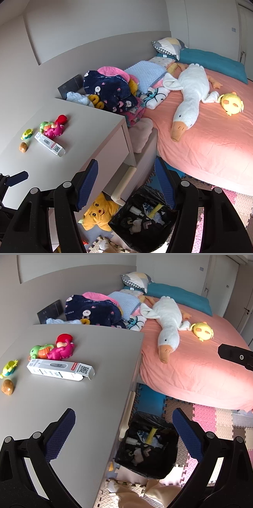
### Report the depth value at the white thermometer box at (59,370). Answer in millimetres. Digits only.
203

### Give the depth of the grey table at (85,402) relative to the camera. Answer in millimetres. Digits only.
199

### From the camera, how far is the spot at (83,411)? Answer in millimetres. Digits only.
190

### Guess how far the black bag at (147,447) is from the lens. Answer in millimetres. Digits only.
767

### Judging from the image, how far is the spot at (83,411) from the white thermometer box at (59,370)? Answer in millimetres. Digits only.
90

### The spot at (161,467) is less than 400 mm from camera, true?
No

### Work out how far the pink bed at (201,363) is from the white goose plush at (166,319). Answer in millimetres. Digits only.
412

